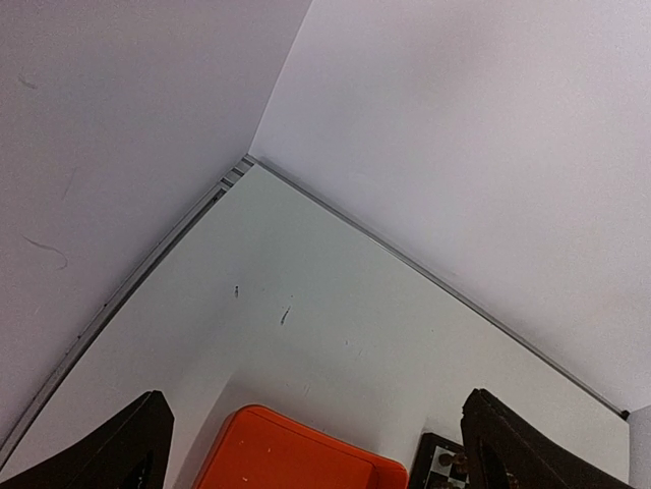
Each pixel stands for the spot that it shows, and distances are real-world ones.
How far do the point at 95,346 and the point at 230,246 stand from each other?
200 millimetres

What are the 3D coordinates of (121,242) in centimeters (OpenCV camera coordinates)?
(-18.6, 0.4, 29.7)

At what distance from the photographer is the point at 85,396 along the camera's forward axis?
0.836ft

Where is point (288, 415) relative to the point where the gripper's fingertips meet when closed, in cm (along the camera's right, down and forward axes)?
(-2.9, 13.1, 23.8)

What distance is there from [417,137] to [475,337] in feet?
1.063

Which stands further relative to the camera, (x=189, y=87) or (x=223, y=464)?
(x=223, y=464)

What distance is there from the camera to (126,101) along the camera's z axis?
18.9 centimetres

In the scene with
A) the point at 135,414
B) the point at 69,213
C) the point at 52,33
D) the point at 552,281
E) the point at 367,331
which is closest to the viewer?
the point at 135,414

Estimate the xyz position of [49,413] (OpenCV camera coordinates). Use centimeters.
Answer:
(-24.9, 16.2, 22.9)

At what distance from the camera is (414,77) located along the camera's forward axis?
36.5 centimetres

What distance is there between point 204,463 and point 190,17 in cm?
35.8

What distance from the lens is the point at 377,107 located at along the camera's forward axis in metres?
0.410

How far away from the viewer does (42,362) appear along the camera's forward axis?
0.778ft

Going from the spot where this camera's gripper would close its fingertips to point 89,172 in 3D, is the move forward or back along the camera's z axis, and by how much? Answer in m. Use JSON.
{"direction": "forward", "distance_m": 0.101}

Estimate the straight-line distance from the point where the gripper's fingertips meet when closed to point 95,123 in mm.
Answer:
198

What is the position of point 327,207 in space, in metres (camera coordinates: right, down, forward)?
(0.017, -0.050, 0.543)

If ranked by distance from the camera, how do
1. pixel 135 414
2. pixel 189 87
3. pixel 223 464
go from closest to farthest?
pixel 135 414
pixel 189 87
pixel 223 464

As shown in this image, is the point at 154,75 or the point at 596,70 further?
the point at 596,70

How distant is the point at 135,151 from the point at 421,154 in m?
0.339

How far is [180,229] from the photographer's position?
1.335 feet

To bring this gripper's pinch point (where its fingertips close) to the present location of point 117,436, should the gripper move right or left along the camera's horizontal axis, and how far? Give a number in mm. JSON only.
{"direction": "left", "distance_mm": 48}

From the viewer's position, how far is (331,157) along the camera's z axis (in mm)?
487

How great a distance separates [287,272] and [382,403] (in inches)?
7.89

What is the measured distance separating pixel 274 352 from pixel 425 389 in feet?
0.687

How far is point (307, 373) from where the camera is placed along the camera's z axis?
0.367m

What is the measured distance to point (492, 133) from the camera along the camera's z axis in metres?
0.370
